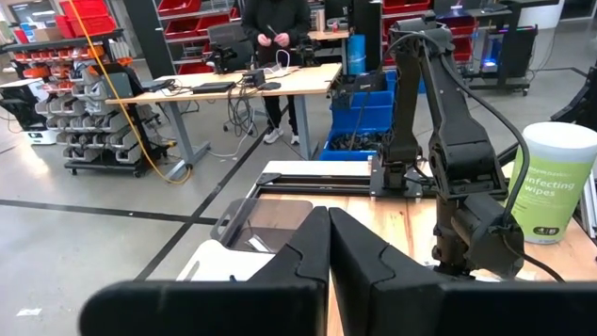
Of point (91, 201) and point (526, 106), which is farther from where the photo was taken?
point (526, 106)

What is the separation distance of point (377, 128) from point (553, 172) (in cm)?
220.3

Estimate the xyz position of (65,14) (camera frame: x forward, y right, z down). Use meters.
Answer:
(2.307, -1.765, -1.162)

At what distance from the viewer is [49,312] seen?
5.378 feet

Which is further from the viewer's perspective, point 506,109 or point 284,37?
point 506,109

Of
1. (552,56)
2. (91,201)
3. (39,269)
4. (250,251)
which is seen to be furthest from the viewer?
(552,56)

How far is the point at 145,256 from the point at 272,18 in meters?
1.878

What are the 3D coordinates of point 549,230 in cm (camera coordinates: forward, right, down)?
(56.1, 47.1, 11.7)

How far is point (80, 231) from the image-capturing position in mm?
2246

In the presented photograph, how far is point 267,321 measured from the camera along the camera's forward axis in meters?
0.035

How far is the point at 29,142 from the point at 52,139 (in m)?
0.650

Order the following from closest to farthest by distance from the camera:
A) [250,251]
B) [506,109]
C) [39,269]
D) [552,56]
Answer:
[250,251] < [39,269] < [506,109] < [552,56]

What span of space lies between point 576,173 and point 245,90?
1.880m

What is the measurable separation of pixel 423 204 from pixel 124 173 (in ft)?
9.809

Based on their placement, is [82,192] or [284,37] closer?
[284,37]

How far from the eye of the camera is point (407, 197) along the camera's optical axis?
29.30 inches

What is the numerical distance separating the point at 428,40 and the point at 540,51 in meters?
4.517

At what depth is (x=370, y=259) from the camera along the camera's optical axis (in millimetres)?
68

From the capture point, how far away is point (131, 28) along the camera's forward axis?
4.982 meters

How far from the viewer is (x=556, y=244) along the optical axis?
1.892 ft

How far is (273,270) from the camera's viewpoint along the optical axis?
0.063 metres

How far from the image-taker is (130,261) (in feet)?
6.274

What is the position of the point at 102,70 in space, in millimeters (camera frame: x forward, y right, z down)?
(2152, -1389, -693)
